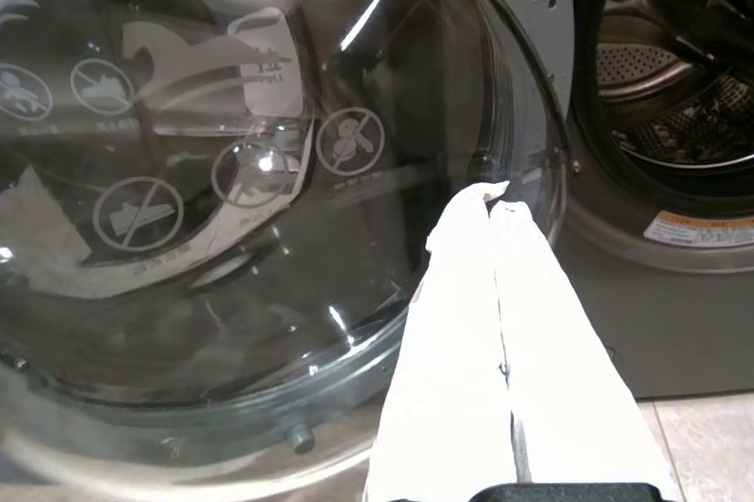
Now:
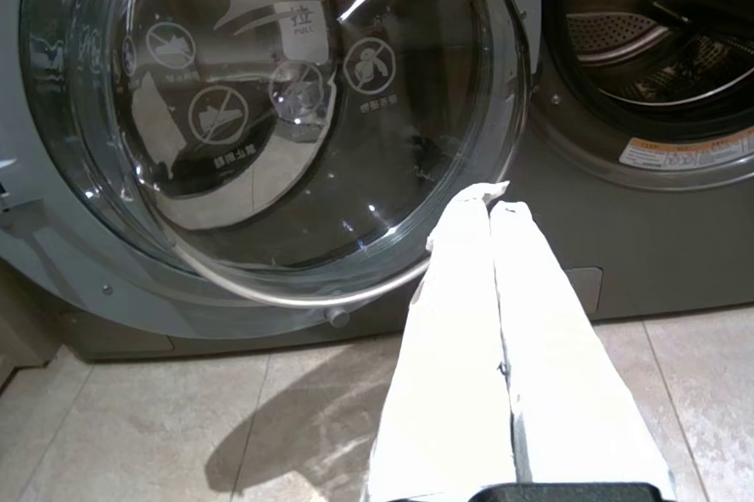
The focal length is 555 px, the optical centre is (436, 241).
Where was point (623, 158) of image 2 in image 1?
[648, 233]
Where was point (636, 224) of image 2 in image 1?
[657, 305]
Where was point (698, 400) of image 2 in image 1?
out of view
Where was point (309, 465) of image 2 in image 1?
out of view
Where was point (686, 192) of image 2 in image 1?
[718, 275]
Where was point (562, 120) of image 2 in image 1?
[581, 192]
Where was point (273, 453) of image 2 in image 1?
out of view
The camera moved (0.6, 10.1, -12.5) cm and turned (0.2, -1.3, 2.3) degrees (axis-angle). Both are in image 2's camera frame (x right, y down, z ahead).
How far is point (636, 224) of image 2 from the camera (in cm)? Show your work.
Match in image 1: (657, 305)
Lens distortion: small
With the camera's turn undone = (657, 305) rotated by (-0.2, 1.3, -2.3) degrees = (674, 298)
Parallax in y = 298 − 224 = 74 px
Pixels from centre = 298 − 241 = 57 px
Depth = (focal length × move down − pixels from centre × move ahead) ÷ parallax = (555 × 10.1 − 57 × (-12.5)) ÷ 74 = (5605.5 − (-712.5)) ÷ 74 = 6318 ÷ 74 = 85.4 cm
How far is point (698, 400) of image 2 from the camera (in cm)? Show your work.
Match in image 1: out of view, so can't triangulate
Depth by eye ≈ 86.4 cm
